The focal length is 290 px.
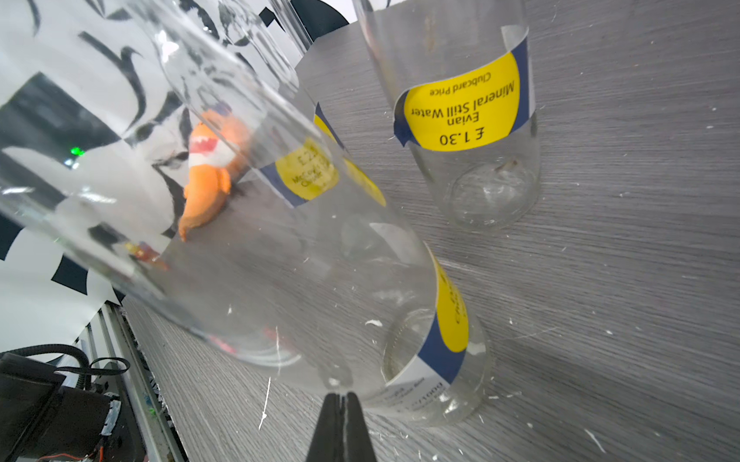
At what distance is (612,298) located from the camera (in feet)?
0.548

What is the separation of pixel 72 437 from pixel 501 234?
44.5cm

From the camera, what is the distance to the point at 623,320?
0.525 feet

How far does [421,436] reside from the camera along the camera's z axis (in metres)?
0.172

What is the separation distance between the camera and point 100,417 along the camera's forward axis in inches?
11.54

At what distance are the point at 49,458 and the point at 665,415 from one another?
483 millimetres

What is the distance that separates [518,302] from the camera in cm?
18.7

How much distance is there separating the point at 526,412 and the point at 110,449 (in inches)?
15.87

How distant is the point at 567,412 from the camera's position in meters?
0.151

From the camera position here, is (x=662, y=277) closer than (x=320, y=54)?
Yes

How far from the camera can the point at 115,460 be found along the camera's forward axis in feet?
0.894

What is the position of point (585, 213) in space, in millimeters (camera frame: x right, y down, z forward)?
(133, -10, 197)

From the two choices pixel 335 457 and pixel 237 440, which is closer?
pixel 335 457

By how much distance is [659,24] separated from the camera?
25.0cm

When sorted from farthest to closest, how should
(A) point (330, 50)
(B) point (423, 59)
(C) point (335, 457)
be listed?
(A) point (330, 50)
(B) point (423, 59)
(C) point (335, 457)

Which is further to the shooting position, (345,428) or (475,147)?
(475,147)

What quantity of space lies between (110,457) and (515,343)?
1.321 feet

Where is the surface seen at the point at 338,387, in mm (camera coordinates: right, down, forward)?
(-11, 49, 96)

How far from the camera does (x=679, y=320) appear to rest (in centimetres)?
15.1

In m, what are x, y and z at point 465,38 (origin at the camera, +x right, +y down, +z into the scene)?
(0.036, -0.070, 0.121)

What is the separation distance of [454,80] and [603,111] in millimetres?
167

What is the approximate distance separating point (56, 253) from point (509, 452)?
2.317ft

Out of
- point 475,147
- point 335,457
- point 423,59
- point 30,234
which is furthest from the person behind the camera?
point 30,234
